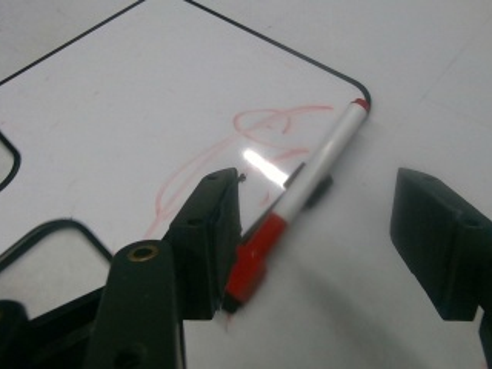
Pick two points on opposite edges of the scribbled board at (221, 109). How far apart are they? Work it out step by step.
Actual size ~ 20.2 cm
Edge pixels: (15, 147), (358, 85)
Apparent size = sqrt((358 - 15)**2 + (147 - 85)**2) = 349 px
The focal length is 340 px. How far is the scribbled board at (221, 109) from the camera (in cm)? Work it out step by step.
Depth = focal length * actual size / apparent size = 340 * 20.2 / 349 = 19.7 cm
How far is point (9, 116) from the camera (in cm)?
20.3
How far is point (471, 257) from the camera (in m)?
0.074
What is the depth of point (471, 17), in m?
0.232
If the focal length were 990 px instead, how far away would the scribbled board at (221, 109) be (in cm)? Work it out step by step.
Depth = focal length * actual size / apparent size = 990 * 20.2 / 349 = 57.3 cm
